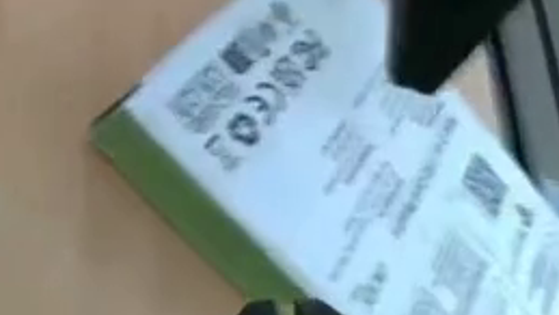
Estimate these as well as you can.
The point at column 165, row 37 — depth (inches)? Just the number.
6.0

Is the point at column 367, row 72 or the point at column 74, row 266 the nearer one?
point at column 74, row 266

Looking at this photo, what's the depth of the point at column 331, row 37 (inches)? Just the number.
6.5

